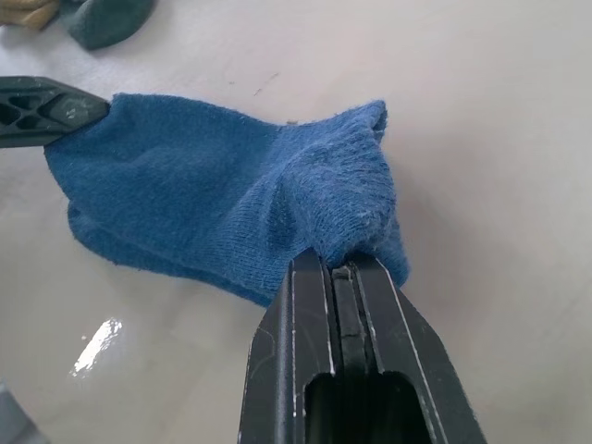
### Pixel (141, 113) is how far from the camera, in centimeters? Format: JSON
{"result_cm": 16.5}

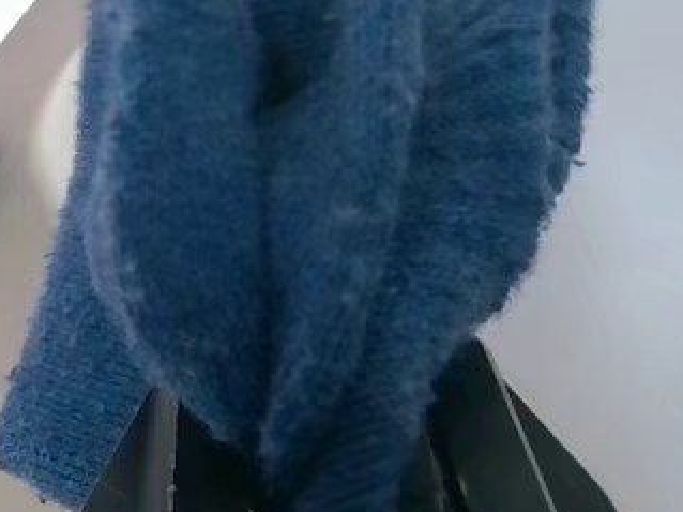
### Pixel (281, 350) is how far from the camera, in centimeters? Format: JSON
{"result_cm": 6.4}

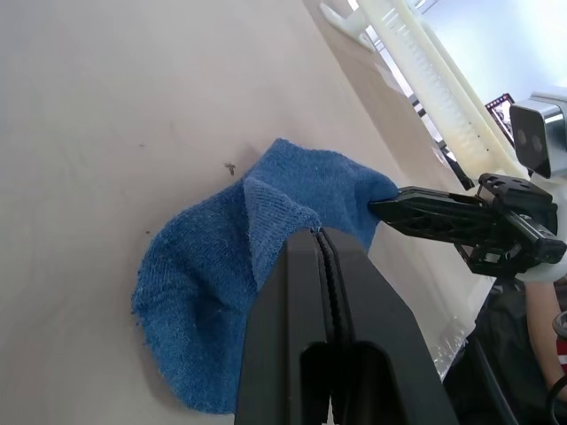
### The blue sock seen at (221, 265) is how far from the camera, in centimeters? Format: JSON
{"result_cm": 13.6}

